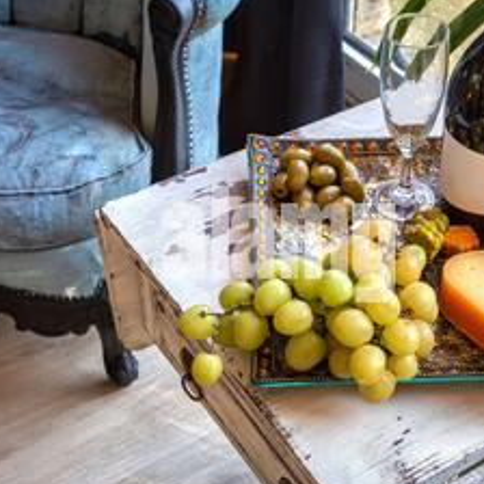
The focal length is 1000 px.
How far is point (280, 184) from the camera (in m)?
1.151
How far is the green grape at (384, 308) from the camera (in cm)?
93.1
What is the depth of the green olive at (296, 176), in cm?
114.1
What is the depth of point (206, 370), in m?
0.950
